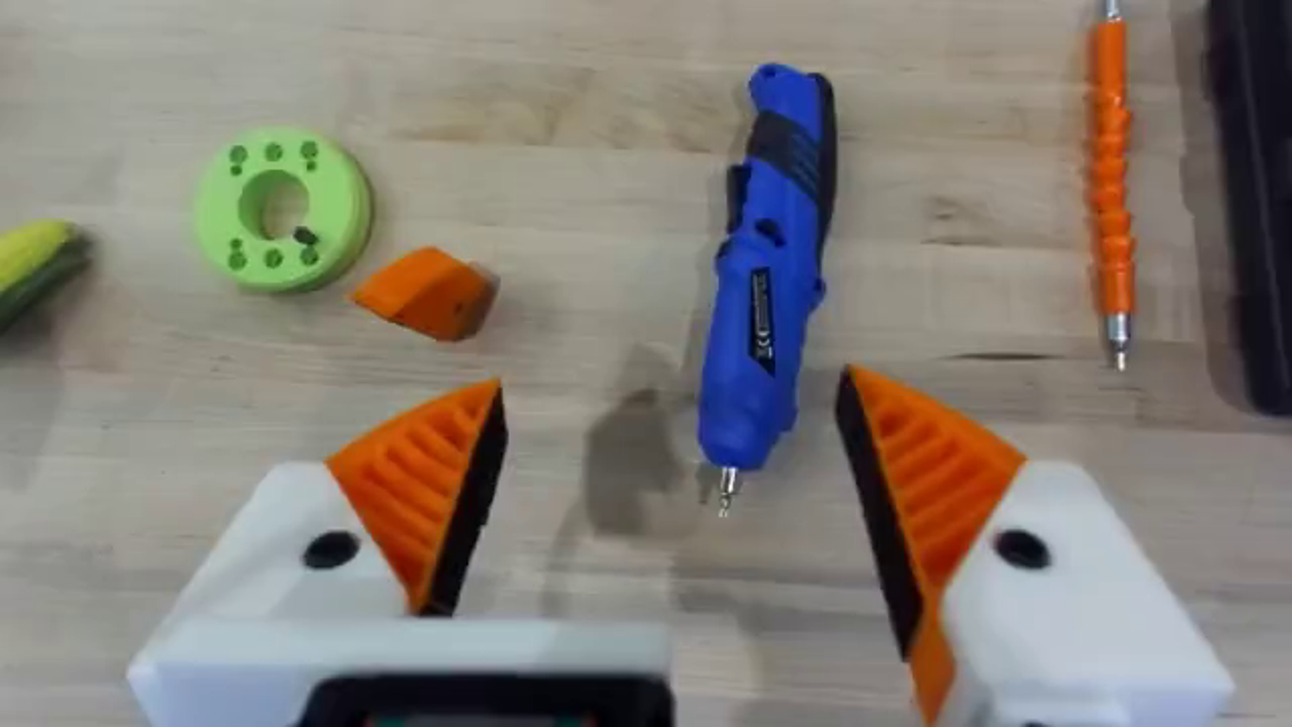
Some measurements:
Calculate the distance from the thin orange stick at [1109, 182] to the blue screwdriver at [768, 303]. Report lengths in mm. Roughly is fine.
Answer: 196 millimetres.
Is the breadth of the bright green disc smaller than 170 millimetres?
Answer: Yes.
